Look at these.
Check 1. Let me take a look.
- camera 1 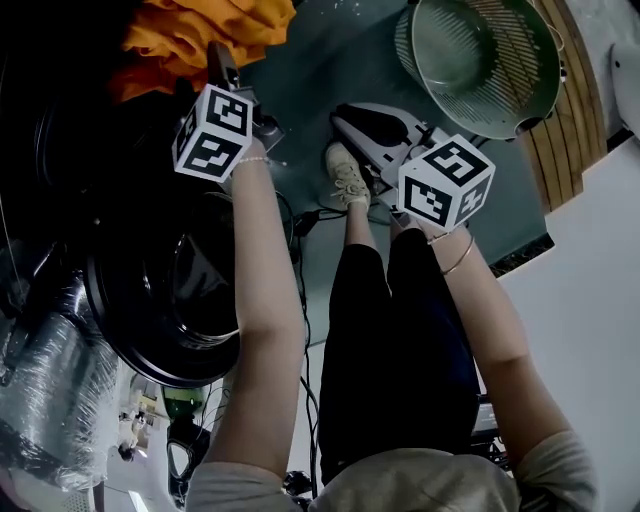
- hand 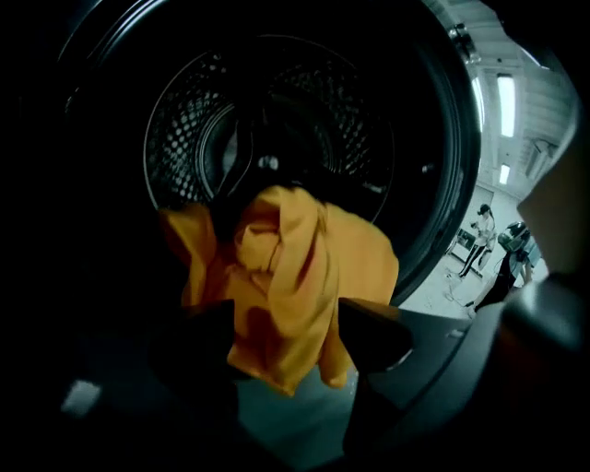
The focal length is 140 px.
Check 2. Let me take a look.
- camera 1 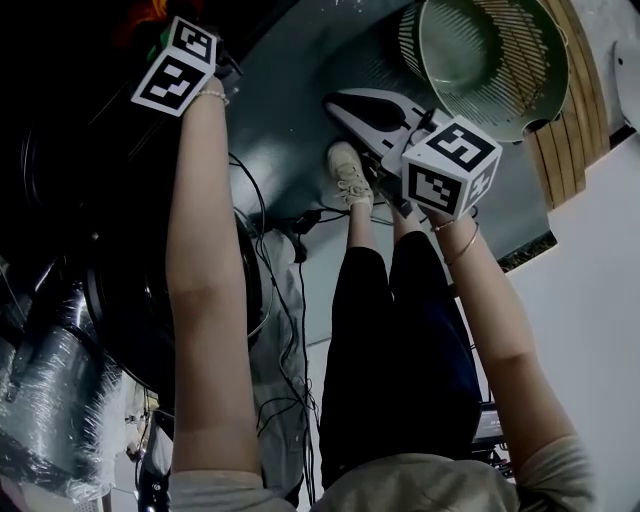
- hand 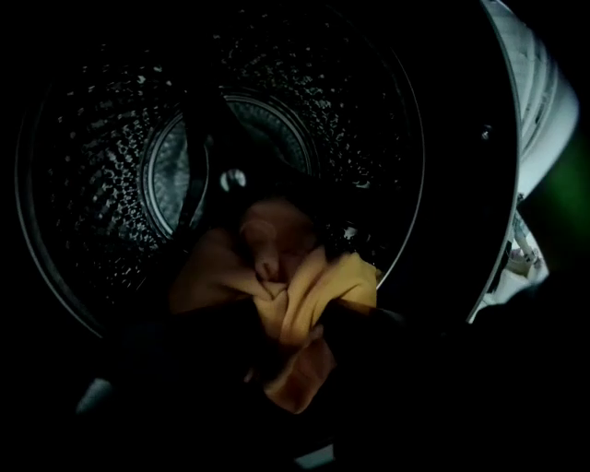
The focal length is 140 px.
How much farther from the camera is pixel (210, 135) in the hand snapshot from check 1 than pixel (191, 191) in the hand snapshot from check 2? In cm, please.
4.9 centimetres
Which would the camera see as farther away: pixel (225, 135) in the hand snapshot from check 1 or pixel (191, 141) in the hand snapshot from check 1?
pixel (225, 135) in the hand snapshot from check 1
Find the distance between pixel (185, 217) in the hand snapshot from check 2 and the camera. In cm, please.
33.6 centimetres
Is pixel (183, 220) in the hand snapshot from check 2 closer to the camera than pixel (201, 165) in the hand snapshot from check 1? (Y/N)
Y
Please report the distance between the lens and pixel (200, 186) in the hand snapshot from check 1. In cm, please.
42.3 centimetres
